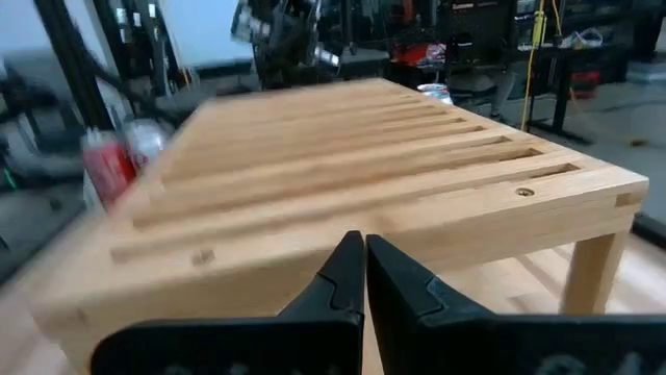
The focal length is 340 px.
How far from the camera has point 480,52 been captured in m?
2.322

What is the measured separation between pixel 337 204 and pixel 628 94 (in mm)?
5252

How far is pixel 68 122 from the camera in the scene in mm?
2756

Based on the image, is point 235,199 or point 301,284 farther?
point 235,199

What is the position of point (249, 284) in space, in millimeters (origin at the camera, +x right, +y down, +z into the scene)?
(-33, 36, 125)

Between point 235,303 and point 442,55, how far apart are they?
2.688 m

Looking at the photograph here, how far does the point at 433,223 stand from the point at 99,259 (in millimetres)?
134

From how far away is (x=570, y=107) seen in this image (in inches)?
145.33

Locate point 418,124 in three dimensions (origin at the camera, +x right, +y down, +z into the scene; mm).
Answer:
(63, -50, 268)

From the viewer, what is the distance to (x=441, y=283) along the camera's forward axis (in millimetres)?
71

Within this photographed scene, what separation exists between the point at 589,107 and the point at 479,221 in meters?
4.468

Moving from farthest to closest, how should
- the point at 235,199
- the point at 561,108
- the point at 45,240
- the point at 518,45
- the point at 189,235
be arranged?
the point at 561,108 > the point at 518,45 > the point at 45,240 > the point at 235,199 > the point at 189,235

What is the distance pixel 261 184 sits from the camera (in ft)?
0.619

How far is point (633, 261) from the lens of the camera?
13.29 inches

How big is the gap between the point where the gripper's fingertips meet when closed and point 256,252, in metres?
0.046

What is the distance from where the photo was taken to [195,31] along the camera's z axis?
296.8cm

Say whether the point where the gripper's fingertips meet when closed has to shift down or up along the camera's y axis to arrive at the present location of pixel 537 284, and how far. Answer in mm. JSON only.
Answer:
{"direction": "down", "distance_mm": 76}

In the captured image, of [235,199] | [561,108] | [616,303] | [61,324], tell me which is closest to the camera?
[61,324]

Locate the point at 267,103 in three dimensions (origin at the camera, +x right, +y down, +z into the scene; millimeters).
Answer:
(-86, -100, 404)

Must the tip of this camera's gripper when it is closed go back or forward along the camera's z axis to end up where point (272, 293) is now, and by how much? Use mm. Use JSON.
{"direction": "forward", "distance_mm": 19}

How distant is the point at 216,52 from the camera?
10.127ft

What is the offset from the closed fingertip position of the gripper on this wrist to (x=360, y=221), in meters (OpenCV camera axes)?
(-0.002, -0.004, 0.032)

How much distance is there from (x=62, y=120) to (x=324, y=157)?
11.167ft

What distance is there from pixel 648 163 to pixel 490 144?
3.012 metres

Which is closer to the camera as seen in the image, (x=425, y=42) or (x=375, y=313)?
(x=375, y=313)

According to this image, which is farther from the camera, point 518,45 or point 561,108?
point 561,108

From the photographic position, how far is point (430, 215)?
14.1 cm
